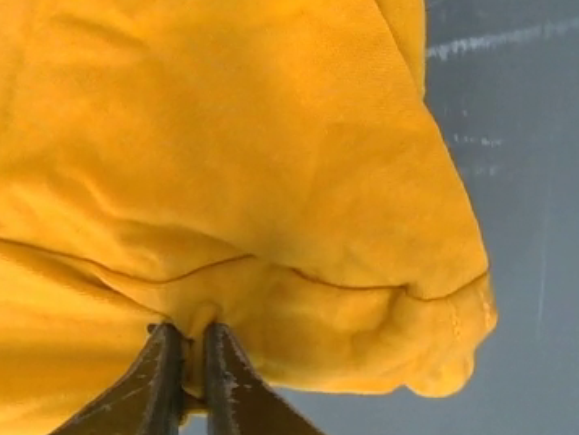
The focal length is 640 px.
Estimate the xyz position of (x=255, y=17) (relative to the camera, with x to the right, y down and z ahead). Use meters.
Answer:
(-0.008, -0.044, 0.142)

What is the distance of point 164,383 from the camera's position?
4.02 inches

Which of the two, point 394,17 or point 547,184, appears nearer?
point 394,17

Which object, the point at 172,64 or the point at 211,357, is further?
the point at 172,64

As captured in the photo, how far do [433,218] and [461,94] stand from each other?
3.7 centimetres

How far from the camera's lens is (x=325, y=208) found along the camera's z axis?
0.149 m

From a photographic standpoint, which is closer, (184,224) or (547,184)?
(184,224)

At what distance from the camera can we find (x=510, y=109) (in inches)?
6.62

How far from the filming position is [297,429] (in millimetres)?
85

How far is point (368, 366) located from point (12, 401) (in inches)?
3.70

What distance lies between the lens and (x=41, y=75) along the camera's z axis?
14.6 centimetres

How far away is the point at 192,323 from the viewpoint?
15.8 centimetres

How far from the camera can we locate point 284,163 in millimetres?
149

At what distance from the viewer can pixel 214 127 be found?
150 millimetres

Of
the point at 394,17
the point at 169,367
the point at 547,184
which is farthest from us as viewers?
the point at 547,184

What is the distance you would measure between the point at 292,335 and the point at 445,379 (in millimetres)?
40

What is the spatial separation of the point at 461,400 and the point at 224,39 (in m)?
0.143

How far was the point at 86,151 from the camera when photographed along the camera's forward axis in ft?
0.497

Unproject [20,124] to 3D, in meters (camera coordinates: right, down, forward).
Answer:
(-0.066, -0.023, 0.149)

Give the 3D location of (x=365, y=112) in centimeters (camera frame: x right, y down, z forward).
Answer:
(1.6, -2.3, 14.5)

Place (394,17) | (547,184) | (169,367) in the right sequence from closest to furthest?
(169,367) → (394,17) → (547,184)

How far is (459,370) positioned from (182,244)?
75 mm

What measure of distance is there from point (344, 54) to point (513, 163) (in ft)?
0.200
